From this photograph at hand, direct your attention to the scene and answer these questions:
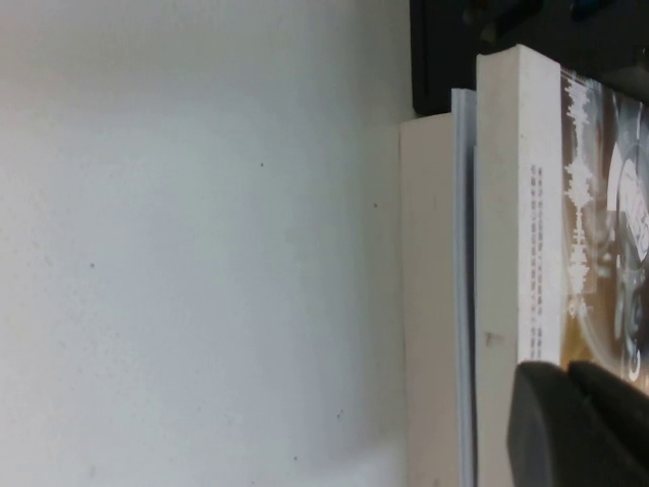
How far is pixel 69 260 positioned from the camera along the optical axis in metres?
0.173

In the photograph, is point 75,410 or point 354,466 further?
point 354,466

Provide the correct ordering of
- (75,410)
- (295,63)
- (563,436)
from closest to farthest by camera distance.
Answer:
1. (563,436)
2. (75,410)
3. (295,63)

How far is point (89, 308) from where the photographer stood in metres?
0.176

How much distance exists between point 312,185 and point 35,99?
0.340 feet

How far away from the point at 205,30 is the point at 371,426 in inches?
6.58

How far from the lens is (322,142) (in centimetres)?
24.5

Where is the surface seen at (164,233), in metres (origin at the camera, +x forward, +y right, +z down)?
(0.193, -0.050, -0.003)

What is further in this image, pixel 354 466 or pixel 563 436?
pixel 354 466

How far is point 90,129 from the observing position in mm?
179

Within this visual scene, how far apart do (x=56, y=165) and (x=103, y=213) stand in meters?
0.018

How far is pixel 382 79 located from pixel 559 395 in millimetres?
201

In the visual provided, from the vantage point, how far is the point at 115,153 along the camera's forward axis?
184 mm

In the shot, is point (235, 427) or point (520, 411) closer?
point (520, 411)

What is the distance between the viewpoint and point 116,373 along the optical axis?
181 mm

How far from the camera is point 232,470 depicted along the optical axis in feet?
0.683

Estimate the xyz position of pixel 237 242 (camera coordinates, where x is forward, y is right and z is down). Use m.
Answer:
(0.213, -0.030, 0.000)

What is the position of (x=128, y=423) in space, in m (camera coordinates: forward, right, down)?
(0.183, -0.058, 0.054)

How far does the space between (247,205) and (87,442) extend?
0.298 feet

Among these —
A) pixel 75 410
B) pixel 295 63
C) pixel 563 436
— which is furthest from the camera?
pixel 295 63

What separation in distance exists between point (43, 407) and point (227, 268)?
2.76 inches

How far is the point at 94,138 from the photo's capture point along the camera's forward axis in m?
0.179

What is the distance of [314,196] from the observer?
0.240m
